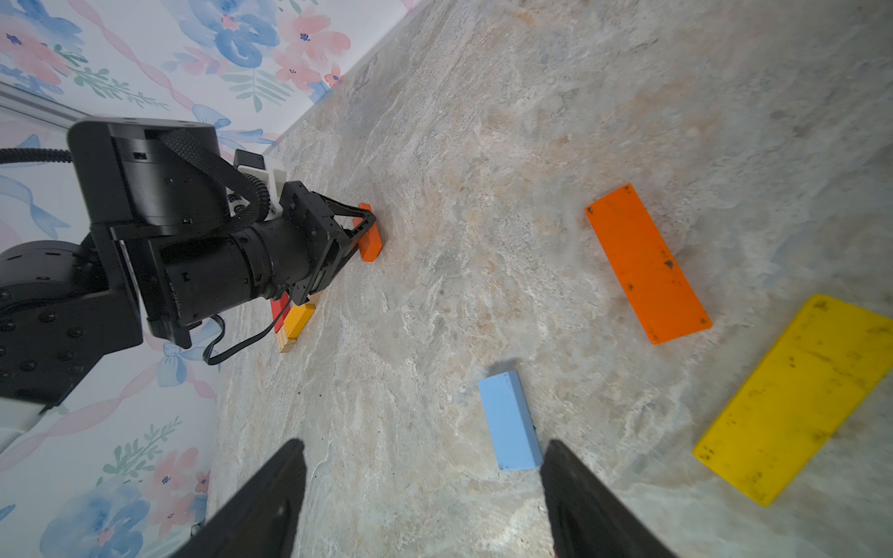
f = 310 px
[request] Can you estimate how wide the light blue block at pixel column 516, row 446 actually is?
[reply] 3.1 centimeters.
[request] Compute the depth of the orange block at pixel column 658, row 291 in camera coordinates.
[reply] 18.0 centimeters.
